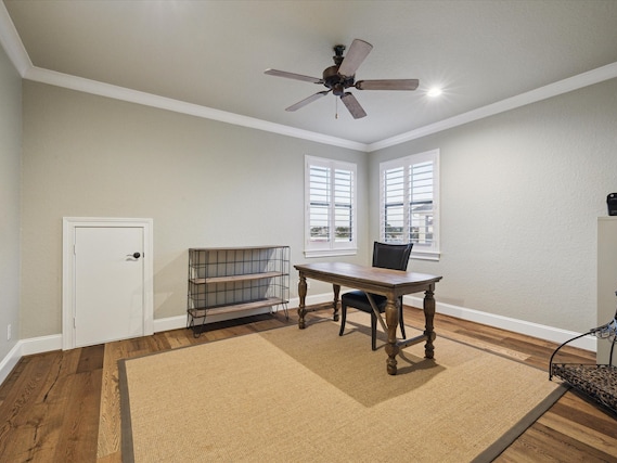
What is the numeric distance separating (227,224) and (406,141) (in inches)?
119

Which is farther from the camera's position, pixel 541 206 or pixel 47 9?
pixel 541 206

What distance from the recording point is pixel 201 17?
217cm

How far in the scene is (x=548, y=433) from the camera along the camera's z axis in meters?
1.82

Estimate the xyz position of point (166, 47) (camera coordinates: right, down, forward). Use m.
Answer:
(-1.18, -1.53, 2.51)

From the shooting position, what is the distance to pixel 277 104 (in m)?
3.67

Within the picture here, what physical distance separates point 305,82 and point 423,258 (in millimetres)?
2987

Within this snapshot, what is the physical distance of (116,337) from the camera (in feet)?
10.5

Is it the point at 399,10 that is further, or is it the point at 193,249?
the point at 193,249

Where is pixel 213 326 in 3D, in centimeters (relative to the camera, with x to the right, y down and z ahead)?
(-117, 117, 371)

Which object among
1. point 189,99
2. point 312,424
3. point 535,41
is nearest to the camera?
point 312,424

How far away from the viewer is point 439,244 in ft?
14.3

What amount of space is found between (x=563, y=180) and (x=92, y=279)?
195 inches

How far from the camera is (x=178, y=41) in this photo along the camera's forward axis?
8.00 feet

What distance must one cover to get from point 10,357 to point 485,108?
5452mm

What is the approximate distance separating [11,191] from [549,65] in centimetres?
488

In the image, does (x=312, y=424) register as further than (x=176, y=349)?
No

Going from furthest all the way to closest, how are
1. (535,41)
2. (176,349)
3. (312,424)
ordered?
(176,349) > (535,41) > (312,424)

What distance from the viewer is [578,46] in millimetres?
2532

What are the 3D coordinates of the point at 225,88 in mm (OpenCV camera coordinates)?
(-892, -1525, 3236)

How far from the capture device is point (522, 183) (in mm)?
3528

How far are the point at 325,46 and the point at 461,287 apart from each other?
11.0 ft

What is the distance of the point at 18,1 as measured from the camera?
1979mm
